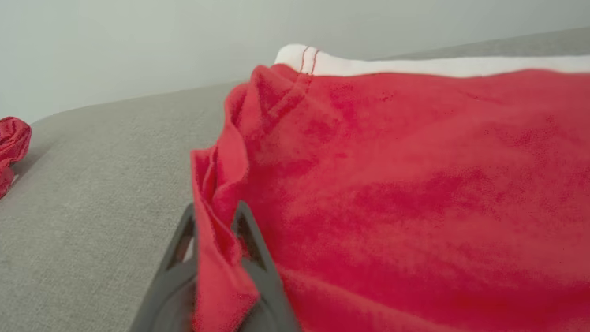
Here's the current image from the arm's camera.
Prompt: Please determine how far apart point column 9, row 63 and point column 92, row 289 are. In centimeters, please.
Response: Point column 92, row 289 lies at a distance from point column 9, row 63 of about 74.7 centimetres.

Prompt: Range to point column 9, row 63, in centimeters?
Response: In this image, the depth of point column 9, row 63 is roughly 71.6 centimetres.

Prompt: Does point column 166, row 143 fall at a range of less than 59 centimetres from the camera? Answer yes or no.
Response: yes

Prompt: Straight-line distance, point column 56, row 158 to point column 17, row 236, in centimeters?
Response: Point column 17, row 236 lies at a distance from point column 56, row 158 of about 11.8 centimetres.

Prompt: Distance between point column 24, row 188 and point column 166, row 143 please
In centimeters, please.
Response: A string stretched from point column 24, row 188 to point column 166, row 143 would measure 15.7 centimetres.

